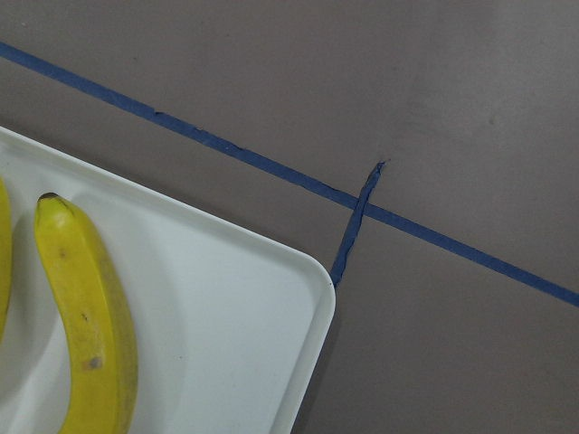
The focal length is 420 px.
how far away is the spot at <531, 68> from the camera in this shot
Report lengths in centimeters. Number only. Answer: 35.6
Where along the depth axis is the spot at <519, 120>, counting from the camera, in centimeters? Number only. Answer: 34.8
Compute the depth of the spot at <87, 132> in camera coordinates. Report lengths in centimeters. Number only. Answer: 29.3
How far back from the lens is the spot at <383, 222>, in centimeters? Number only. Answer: 31.8
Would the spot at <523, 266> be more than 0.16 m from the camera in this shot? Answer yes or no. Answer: yes
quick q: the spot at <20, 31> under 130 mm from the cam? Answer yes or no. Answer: no
